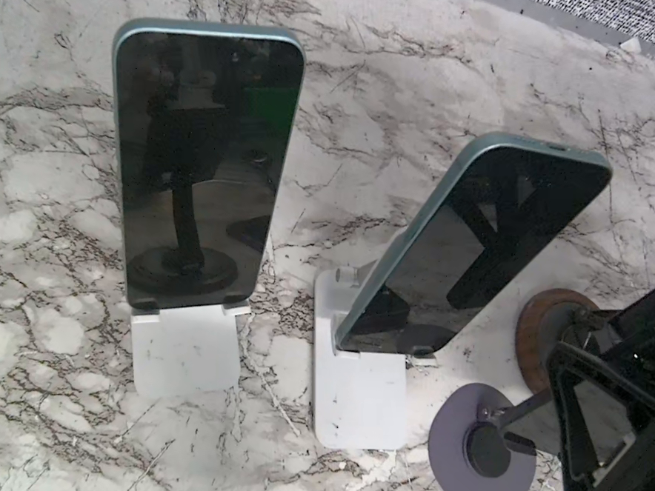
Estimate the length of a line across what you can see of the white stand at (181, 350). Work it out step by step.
Real size ≈ 6.4 cm
Edge pixels: (133, 355), (237, 346)
Size in pixels = √((237 - 133)² + (355 - 346)²) = 104 px
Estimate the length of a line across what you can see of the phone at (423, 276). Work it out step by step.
Real size ≈ 14.4 cm
Edge pixels: (349, 350), (557, 145)
Size in pixels = √((557 - 349)² + (350 - 145)²) = 292 px
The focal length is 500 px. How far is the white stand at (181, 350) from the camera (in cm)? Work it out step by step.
Distance from the camera = focal length · real size / size in pixels = 500 · 6.4 / 104 = 30.8 cm
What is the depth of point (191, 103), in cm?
18.7
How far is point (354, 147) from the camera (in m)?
0.381
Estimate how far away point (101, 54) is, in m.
0.348
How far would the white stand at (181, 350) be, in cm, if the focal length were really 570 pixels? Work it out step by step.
Distance from the camera = focal length · real size / size in pixels = 570 · 6.4 / 104 = 35.1 cm
